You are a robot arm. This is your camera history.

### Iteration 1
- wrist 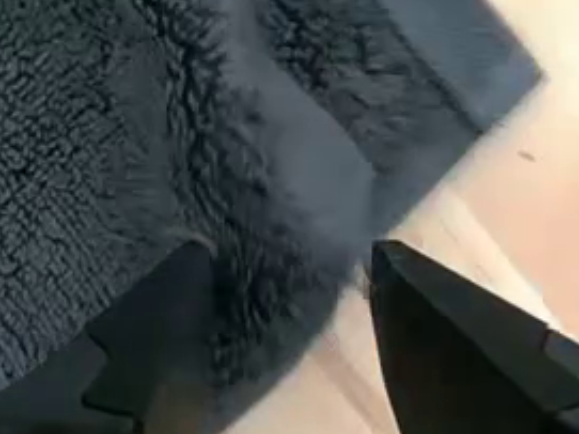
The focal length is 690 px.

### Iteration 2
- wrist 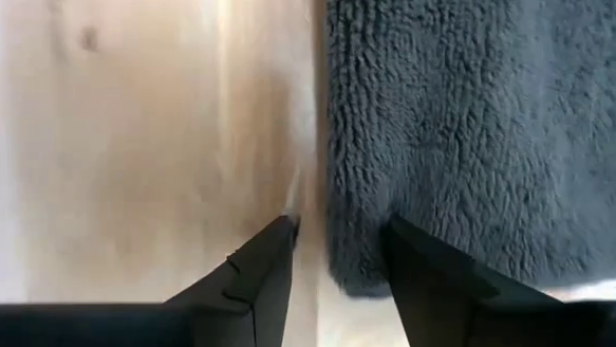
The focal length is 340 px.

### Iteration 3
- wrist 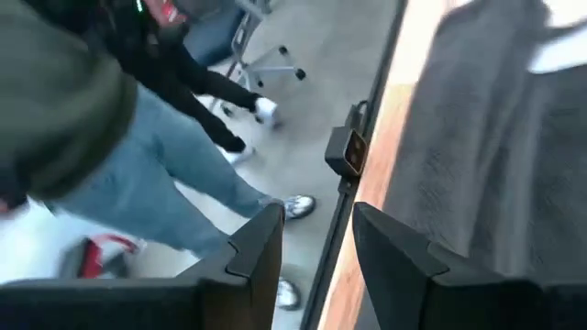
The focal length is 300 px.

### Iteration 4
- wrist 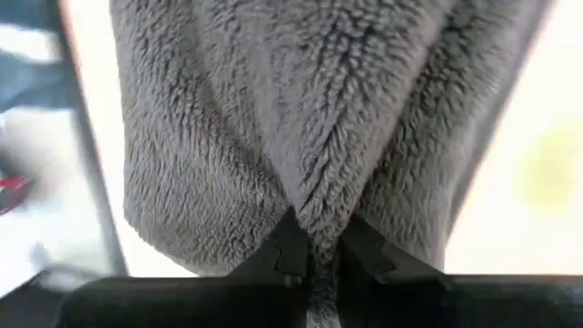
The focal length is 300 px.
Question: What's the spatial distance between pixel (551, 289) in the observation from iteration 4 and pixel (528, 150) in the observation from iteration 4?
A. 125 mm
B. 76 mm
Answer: A. 125 mm

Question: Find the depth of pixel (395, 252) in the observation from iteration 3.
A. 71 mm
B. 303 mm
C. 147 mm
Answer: A. 71 mm

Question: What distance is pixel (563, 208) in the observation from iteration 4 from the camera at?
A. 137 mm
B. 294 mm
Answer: A. 137 mm

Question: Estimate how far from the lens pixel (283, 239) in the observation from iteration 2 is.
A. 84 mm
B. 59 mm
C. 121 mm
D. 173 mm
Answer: A. 84 mm

